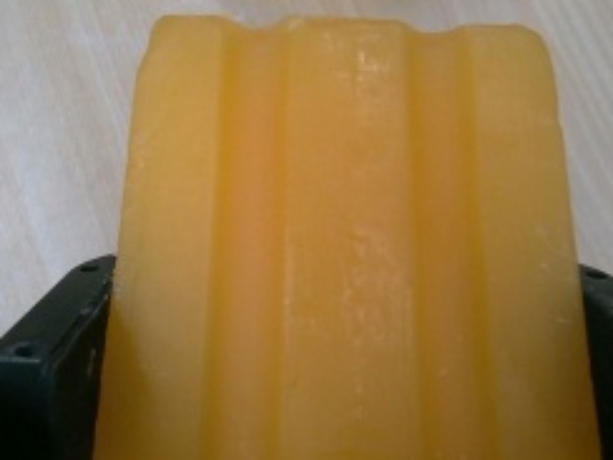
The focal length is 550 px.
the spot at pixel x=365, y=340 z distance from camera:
76 millimeters.
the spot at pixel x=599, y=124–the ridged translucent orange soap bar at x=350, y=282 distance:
154 millimeters.
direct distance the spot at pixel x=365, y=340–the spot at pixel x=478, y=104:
42 millimeters.
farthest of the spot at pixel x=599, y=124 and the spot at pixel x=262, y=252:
The spot at pixel x=599, y=124.
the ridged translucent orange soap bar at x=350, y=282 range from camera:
78 millimeters.
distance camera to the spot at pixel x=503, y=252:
81 millimeters.
